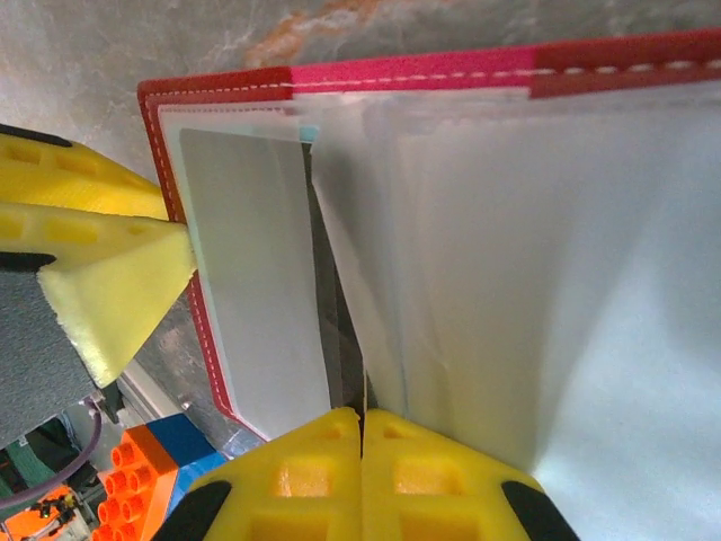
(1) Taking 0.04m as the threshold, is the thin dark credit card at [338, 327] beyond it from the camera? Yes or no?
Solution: yes
